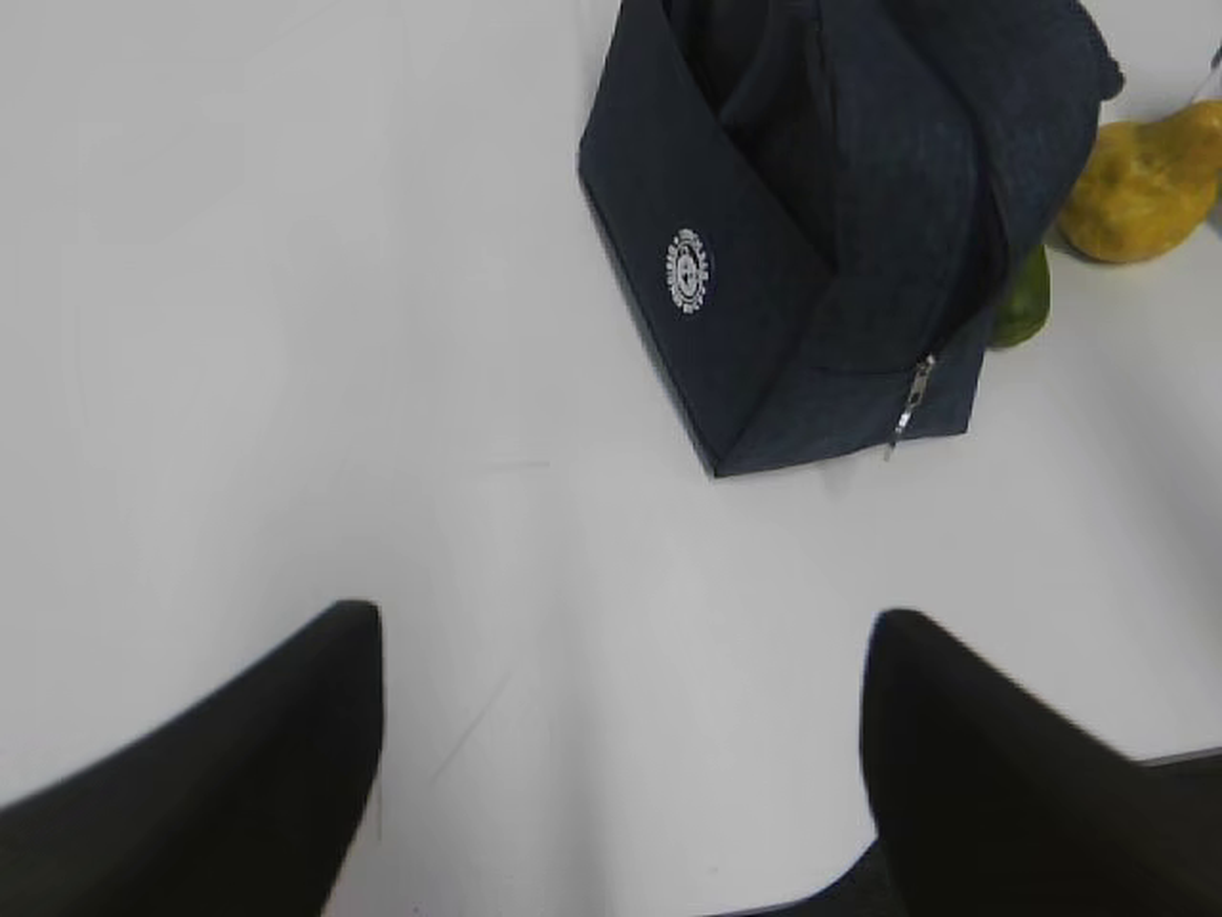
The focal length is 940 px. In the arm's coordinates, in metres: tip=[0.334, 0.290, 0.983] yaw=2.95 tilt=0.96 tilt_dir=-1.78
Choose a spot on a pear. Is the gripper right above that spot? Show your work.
Pear: at (1156, 182)
Where the gripper would land: (607, 836)
Error right in the picture ≈ 0.161 m
Error up in the picture ≈ 0.180 m
Picture right, in the arm's axes = (cos(yaw), sin(yaw)) = (cos(2.95), sin(2.95)) = (-0.982, 0.190)
Picture up, in the arm's axes = (-sin(yaw), cos(yaw)) = (-0.190, -0.982)
Move = error right · picture right + error up · picture up = 0.161 · (-0.982, 0.190) + 0.180 · (-0.190, -0.982) = (-0.192, -0.146) m
New position = tip + move = (0.334, 0.290) + (-0.192, -0.146) = (0.142, 0.144) m
Length of the move = √((-0.192)² + (-0.146)²) = 0.241 m
Lined up (within 0.02 m)? 0.241 ≥ 0.02, so no
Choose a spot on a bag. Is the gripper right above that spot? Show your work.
Bag: at (841, 213)
Where the gripper would land: (607, 836)
Error right in the picture ≈ 0.043 m
Error up in the picture ≈ 0.102 m
Picture right, in the arm's axes = (cos(yaw), sin(yaw)) = (cos(2.95), sin(2.95)) = (-0.982, 0.190)
Picture up, in the arm's axes = (-sin(yaw), cos(yaw)) = (-0.190, -0.982)
Move = error right · picture right + error up · picture up = 0.043 · (-0.982, 0.190) + 0.102 · (-0.190, -0.982) = (-0.062, -0.092) m
New position = tip + move = (0.334, 0.290) + (-0.062, -0.092) = (0.272, 0.198) m
Length of the move = √((-0.062)² + (-0.092)²) = 0.111 m
Lined up (within 0.02 m)? 0.111 ≥ 0.02, so no
